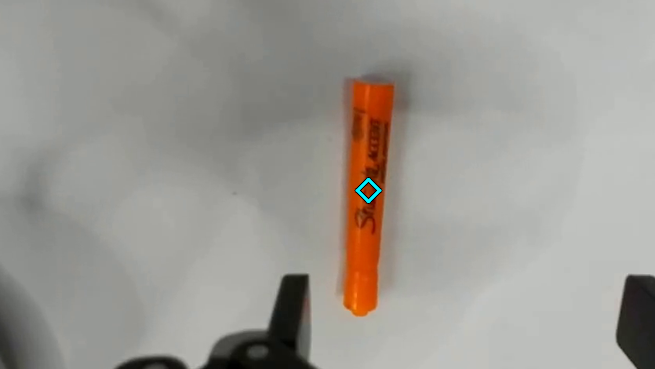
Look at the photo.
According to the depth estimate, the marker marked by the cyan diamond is 0.26 m from the camera.
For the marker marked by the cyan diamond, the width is 0.02 m.
